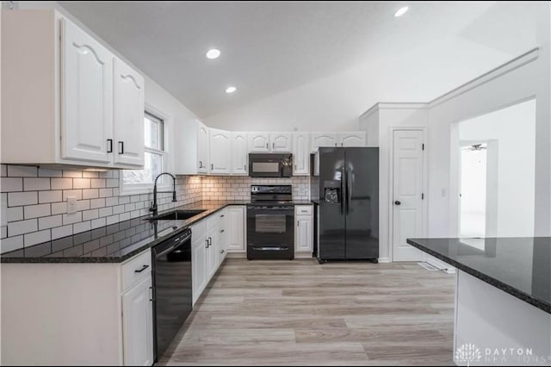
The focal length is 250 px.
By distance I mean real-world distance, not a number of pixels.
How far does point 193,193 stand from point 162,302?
2448mm

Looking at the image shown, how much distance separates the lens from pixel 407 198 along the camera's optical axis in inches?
138

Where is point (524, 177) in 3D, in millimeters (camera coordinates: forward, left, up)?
(3863, -3860, 100)

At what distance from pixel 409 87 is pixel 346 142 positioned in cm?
144

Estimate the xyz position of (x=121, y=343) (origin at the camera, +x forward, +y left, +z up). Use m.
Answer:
(1.03, 0.63, -0.66)

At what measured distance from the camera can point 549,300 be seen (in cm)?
79

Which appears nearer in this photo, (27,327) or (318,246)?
(27,327)

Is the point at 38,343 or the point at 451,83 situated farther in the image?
the point at 451,83

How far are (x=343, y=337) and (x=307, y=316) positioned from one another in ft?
1.20

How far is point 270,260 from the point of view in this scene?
364 centimetres

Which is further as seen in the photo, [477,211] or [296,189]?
[477,211]

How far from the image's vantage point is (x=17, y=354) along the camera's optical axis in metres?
0.87

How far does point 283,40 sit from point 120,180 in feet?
5.51

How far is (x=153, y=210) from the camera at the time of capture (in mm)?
2488

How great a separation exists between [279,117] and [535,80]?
122 inches

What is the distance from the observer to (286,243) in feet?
11.9

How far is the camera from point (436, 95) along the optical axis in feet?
13.2

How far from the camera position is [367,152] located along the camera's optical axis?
136 inches

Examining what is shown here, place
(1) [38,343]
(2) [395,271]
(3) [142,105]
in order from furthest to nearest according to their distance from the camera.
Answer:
(2) [395,271]
(3) [142,105]
(1) [38,343]

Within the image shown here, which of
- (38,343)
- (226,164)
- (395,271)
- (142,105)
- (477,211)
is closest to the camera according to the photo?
(38,343)

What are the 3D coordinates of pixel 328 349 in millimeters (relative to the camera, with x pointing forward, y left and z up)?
(1671, -355, -1110)

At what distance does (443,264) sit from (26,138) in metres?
4.14

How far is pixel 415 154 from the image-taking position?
3490 millimetres
